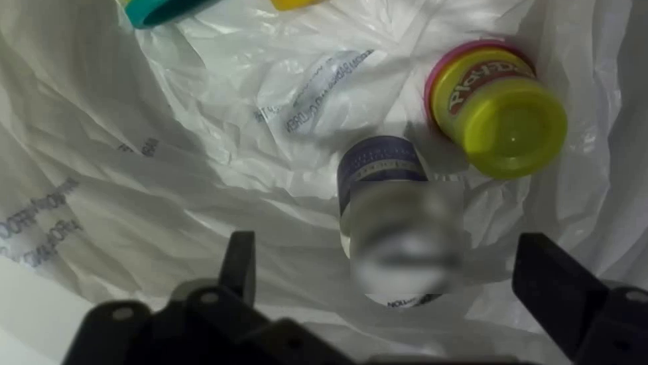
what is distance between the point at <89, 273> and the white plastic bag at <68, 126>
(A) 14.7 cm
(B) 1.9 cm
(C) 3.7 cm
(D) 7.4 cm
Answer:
D
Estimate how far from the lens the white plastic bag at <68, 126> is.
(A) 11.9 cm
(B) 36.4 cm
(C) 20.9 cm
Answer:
C
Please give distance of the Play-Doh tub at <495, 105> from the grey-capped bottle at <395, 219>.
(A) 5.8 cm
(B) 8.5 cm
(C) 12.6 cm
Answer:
A
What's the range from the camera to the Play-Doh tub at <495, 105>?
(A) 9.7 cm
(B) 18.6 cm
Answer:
B
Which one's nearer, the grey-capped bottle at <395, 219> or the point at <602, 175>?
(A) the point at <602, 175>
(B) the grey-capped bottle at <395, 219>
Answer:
B
